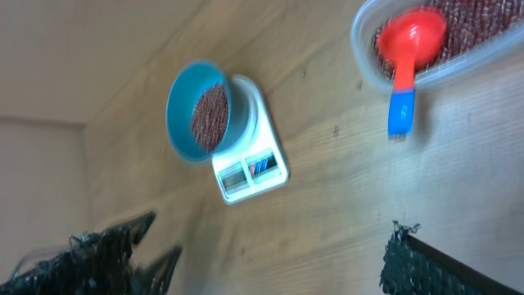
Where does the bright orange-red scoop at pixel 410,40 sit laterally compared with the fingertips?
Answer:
17 centimeters to the right or so.
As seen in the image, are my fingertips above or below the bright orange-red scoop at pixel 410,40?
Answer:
The fingertips appear below the bright orange-red scoop at pixel 410,40 in the image.
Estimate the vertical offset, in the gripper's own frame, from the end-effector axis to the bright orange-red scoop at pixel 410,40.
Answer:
It's 6 centimeters up in the gripper's frame.
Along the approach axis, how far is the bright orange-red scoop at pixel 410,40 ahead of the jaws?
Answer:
Approx. 25 centimeters.
